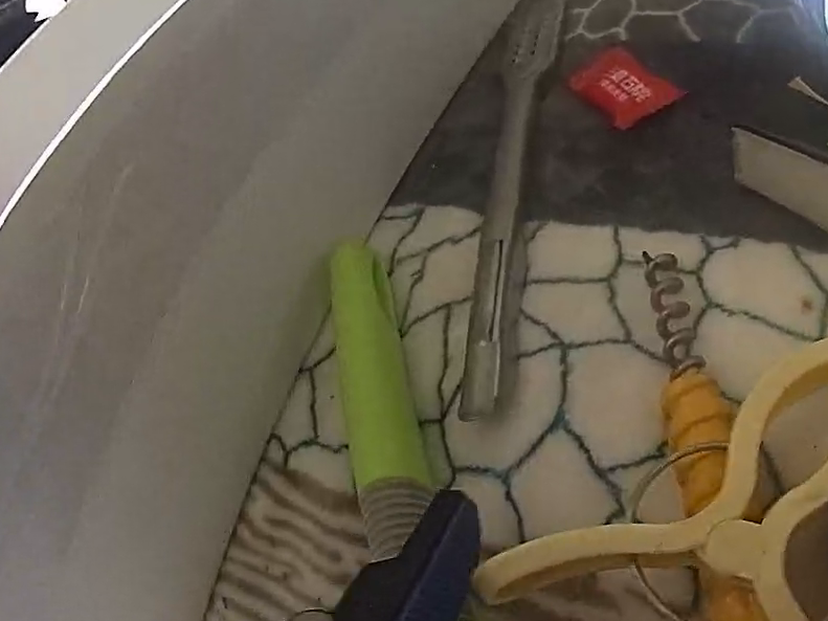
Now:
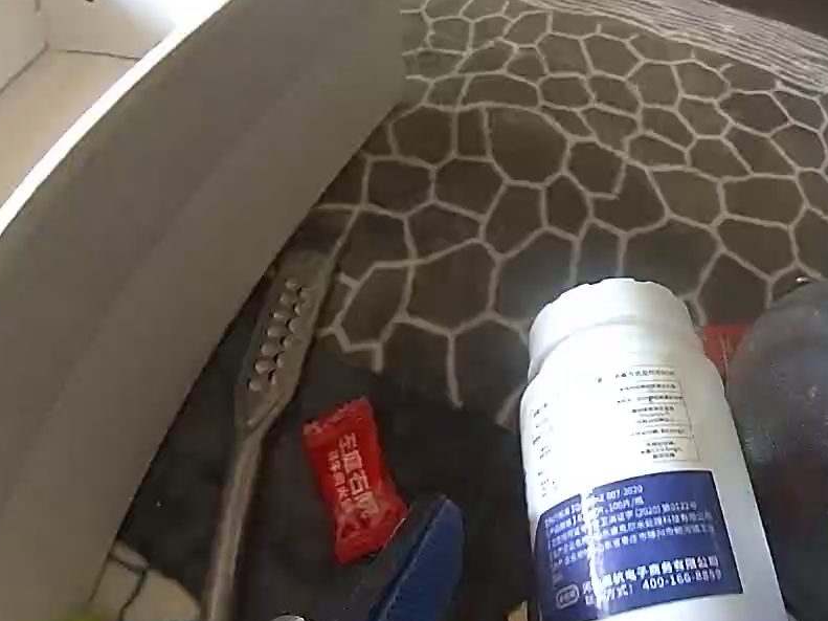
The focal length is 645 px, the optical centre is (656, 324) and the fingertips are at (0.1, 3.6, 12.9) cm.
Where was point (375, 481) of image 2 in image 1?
[644, 78]
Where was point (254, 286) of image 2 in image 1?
[491, 39]
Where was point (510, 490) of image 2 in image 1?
[757, 68]
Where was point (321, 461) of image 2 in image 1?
[591, 88]
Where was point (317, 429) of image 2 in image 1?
[582, 74]
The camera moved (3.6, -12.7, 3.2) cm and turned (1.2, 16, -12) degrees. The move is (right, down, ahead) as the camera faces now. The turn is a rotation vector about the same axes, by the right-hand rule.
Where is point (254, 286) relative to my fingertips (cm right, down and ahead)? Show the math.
In image 1: (491, 39)
Lens distortion: too large to triangulate
Depth: about 18.3 cm
Right of the camera: about -13.3 cm
Down from the camera: about -1.3 cm
From the fingertips = (right, down, depth) - fingertips = (-13.3, -1.3, 18.3) - (0.1, 3.6, 12.9) = (-13.4, -4.9, 5.4) cm
Between the fingers? no
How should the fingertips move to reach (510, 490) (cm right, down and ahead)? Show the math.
In image 1: (757, 68)
Lens distortion: large, but it has little effect on this depth
With the camera's turn undone = (757, 68) rotated by (-1.2, -16, 12) degrees = (626, 95)
Disparity in y = 95 - 490 = -395 px
Pixels from centre = 95 - 324 = -229 px
Depth = (focal length * move down - pixels from centre * move ahead) / disparity = (645 * (-12.7) - (-229) * 3.2) / (-395) = (-8191.5 - (-732.8)) / (-395) = -7458.7 / (-395) = 18.9 cm
Right of the camera: about -4.5 cm
Down from the camera: about 5.1 cm
From the fingertips = (right, down, depth) - fingertips = (-4.5, 5.1, 18.9) - (0.1, 3.6, 12.9) = (-4.6, 1.5, 6.0) cm
Between the fingers? no
